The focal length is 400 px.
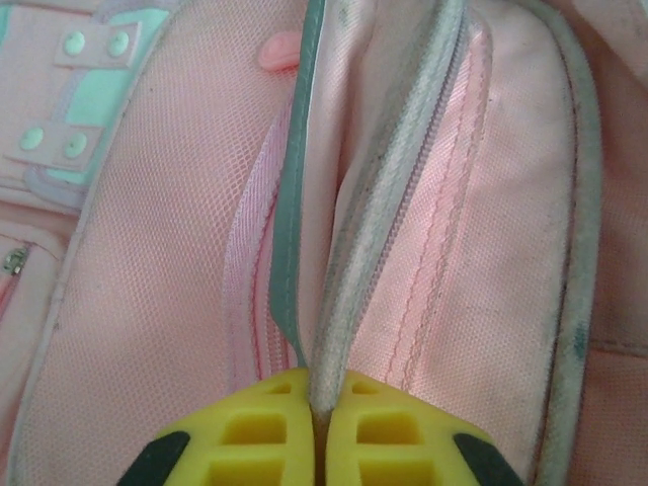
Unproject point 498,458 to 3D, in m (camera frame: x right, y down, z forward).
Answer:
(0.027, 0.031, 0.058)

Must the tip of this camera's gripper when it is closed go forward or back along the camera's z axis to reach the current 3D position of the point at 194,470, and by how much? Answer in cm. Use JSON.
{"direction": "back", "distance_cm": 3.8}

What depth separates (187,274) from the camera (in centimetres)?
13.3

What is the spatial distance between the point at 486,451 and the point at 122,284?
0.394 feet

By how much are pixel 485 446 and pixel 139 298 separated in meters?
0.11

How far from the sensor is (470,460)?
0.06m

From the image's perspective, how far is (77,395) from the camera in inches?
5.01

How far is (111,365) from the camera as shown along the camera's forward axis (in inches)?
5.05

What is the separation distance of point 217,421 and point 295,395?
1.6 cm

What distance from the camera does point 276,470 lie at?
0.06 metres

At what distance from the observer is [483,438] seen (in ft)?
0.21

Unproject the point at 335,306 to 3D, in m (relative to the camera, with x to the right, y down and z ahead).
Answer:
(0.003, 0.011, 0.075)

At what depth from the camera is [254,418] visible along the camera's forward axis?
72 mm

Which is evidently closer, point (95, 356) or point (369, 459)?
point (369, 459)

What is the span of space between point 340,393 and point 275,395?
13 mm

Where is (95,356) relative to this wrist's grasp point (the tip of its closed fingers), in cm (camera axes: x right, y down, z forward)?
(-7.3, 0.2, 3.5)

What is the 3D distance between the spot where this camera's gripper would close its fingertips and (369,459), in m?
0.04

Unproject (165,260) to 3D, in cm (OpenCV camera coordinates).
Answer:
(-5.2, 0.5, 13.5)

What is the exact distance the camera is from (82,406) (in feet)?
0.41

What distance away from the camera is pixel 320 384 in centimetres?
7.4

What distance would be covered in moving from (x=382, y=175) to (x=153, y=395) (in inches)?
4.00

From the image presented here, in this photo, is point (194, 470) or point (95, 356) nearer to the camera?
point (194, 470)
